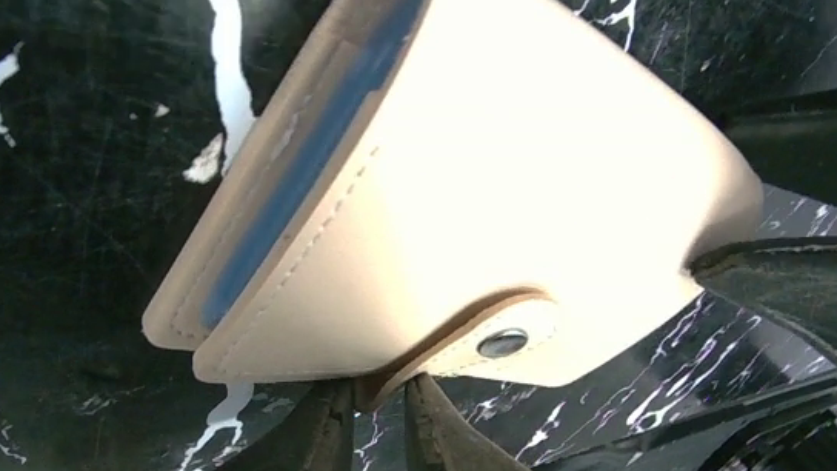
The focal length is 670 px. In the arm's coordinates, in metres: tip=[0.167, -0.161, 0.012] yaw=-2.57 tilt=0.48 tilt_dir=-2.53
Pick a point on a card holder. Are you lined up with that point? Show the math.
Card holder: at (470, 185)
Where the gripper would land: (368, 365)
Offset right in the picture ≈ 0.008 m
Offset up in the picture ≈ 0.064 m
Picture right, in the arm's axes = (cos(yaw), sin(yaw)) = (cos(-2.57), sin(-2.57)) = (-0.841, -0.541)
Picture up, in the arm's axes = (-sin(yaw), cos(yaw)) = (0.541, -0.841)
Move = offset right * picture right + offset up * picture up = 0.008 * (-0.841, -0.541) + 0.064 * (0.541, -0.841) = (0.028, -0.058) m
New position = tip + move = (0.167, -0.161) + (0.028, -0.058) = (0.195, -0.219) m
Distance to move = sqrt(0.028^2 + (-0.058)^2) = 0.064 m
Lined up (within 0.02 m)? 0.064 >= 0.02, so no
